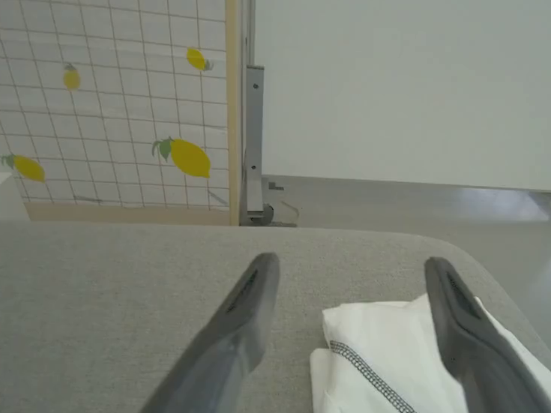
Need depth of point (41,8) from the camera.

71.8 cm

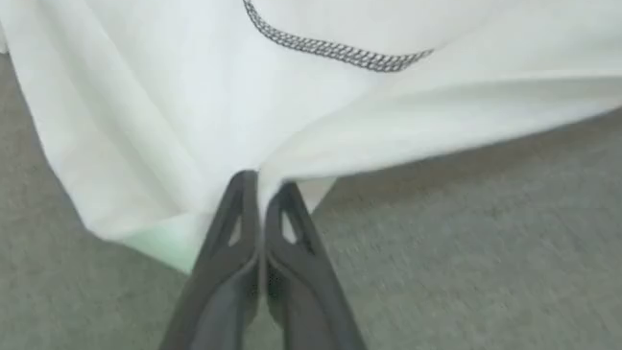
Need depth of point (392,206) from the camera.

15.5 cm

